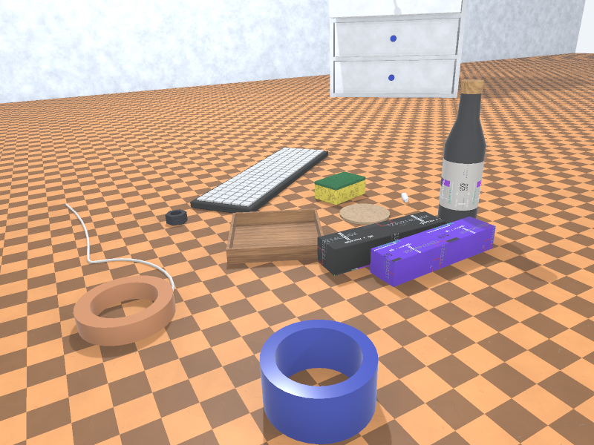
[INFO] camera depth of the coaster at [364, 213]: 31.3 in
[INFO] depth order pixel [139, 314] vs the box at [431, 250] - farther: the box at [431, 250]
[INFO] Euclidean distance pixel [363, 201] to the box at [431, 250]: 11.4 in
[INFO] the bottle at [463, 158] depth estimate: 26.4 in
